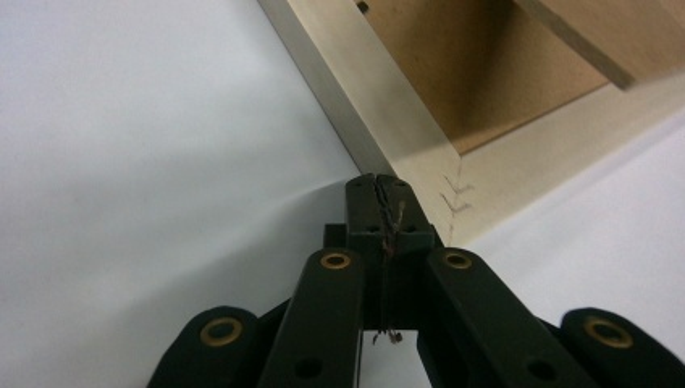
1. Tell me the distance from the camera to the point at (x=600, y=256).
131 mm from the camera.
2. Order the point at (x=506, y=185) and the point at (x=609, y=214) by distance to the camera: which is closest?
The point at (x=506, y=185) sits closer.
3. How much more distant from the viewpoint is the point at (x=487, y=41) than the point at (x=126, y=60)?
38 mm more distance.
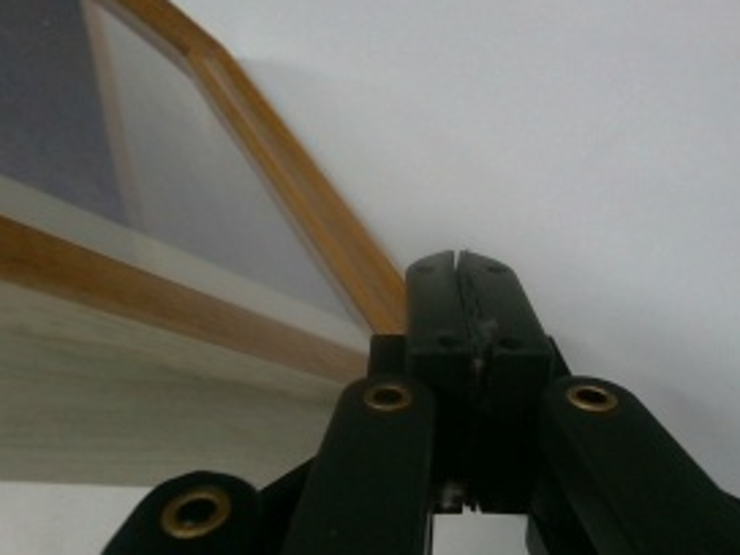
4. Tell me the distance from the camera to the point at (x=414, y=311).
92 mm from the camera.
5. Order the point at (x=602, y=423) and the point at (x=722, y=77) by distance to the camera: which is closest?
The point at (x=602, y=423) sits closer.
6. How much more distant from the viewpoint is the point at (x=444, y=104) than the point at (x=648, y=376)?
88 mm more distance.
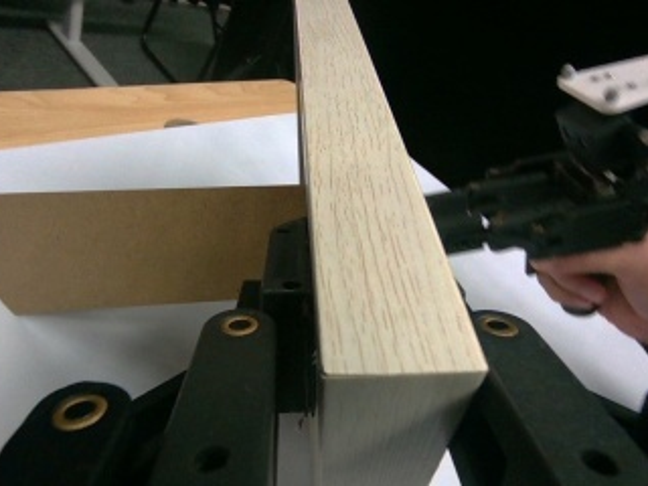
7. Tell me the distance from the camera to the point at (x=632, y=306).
287 mm from the camera.
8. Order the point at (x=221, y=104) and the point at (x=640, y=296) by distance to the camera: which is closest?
The point at (x=640, y=296) sits closer.
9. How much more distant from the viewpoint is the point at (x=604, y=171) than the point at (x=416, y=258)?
172 mm more distance.
